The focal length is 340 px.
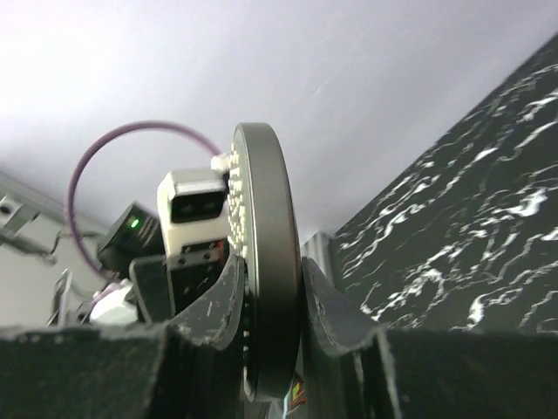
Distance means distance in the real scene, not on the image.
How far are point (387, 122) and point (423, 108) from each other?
6.5cm

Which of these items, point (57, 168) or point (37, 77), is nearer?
point (37, 77)

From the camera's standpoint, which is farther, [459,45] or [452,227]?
[459,45]

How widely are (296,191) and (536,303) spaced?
46.7 centimetres

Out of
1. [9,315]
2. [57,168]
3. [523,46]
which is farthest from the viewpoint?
[9,315]

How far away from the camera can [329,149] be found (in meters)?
0.662

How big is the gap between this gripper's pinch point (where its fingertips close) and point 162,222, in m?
0.152

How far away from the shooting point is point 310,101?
0.609 metres

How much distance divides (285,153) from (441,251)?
34.1 cm

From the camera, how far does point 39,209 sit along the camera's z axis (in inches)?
29.25

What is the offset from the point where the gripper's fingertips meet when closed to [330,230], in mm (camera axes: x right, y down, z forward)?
(111, 19, 626)

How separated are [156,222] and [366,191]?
47.4cm

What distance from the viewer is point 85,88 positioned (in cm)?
60.5

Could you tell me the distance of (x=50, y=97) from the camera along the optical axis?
2.023 ft

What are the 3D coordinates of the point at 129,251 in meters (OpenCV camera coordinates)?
(-0.140, 0.035, 0.312)

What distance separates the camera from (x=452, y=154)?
551 millimetres

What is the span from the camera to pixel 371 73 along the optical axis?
1.894 ft

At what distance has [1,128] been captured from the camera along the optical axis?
0.656 m

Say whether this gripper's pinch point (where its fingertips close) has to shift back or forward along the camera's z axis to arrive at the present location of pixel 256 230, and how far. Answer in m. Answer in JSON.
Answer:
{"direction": "back", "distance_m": 0.046}

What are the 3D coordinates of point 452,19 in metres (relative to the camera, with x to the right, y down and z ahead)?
(0.265, -0.302, 0.527)

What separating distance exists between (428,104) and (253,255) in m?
0.604

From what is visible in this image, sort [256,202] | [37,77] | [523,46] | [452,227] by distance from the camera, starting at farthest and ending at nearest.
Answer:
[37,77] → [523,46] → [452,227] → [256,202]

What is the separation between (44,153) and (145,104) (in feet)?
0.827

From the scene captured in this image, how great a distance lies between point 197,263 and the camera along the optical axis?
0.841ft

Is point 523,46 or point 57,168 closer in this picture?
point 523,46

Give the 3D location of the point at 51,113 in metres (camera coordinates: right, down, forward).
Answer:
(-0.435, -0.187, 0.635)

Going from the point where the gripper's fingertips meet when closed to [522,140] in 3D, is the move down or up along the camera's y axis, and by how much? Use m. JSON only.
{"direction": "up", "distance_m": 0.116}
